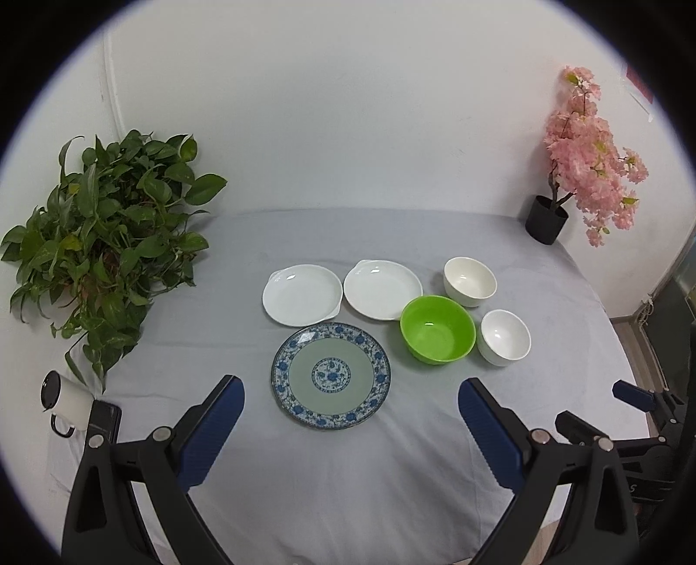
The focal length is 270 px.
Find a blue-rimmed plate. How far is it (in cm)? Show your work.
Position in the image: (329, 373)
Edge pixels: (271, 375), (390, 375)
Size in pixels = 390 − 271 = 119 px
Actual size ≈ 18.1 cm
Distance = focal length × actual size ÷ size in pixels = 270 × 18.1 ÷ 119 = 41.1 cm
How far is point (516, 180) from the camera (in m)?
0.620
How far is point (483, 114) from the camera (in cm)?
48.9
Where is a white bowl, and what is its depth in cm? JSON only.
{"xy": [470, 281], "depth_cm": 53.4}
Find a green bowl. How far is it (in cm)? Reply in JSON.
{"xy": [438, 330], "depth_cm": 45.0}
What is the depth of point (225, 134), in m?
0.515
